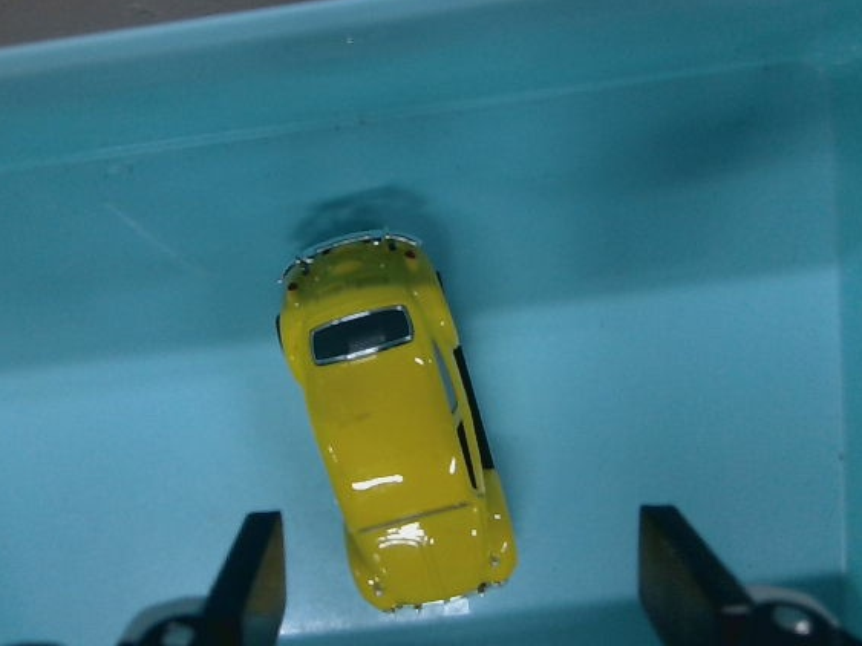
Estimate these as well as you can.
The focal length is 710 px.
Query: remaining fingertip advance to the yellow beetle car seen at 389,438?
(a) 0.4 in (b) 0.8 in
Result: (b)
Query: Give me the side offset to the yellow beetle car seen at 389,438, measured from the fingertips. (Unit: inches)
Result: Left by 0.6 in.
